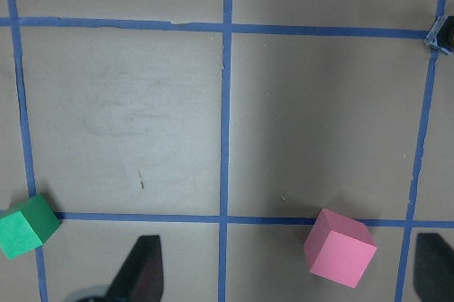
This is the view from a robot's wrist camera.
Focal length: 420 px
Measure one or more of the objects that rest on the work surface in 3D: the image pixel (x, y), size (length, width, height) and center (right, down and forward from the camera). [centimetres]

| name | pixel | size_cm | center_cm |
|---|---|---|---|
| pink cube | [339, 248] | [6.6, 6.4, 6.2] | [13.3, 11.2, 50.8] |

